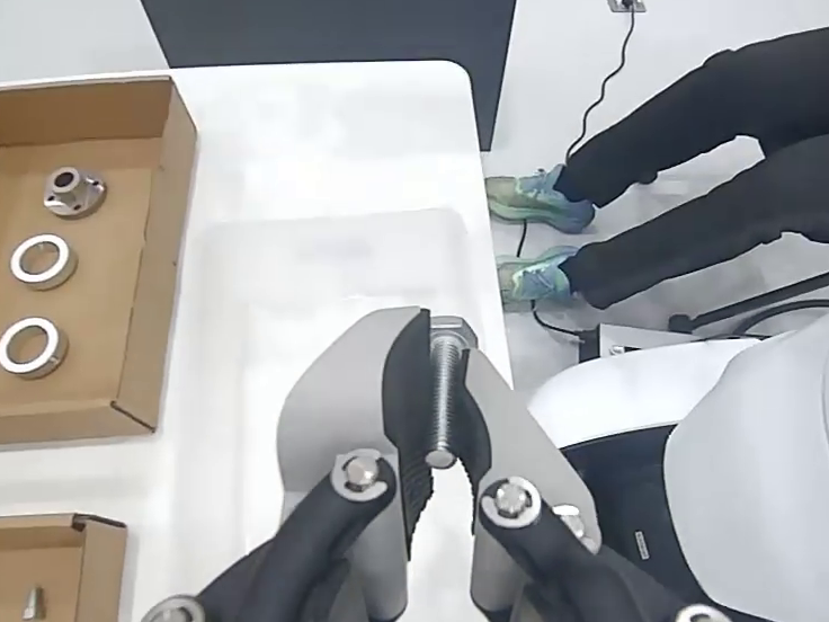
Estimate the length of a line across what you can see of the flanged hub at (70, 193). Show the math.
True span ≈ 4.9 cm
Opposite edges: (47, 188), (104, 200)
Span in pixels = sqrt((104 - 47)^2 + (200 - 188)^2) = 58 px
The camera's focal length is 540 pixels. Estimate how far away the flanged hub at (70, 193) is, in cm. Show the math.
Depth = focal length * true span / span in pixels = 540 * 4.9 / 58 = 45.6 cm
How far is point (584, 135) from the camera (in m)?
1.551
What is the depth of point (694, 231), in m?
0.963
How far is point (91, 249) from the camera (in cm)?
48.2
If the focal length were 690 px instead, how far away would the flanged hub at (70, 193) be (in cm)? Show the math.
Depth = focal length * true span / span in pixels = 690 * 4.9 / 58 = 58.3 cm
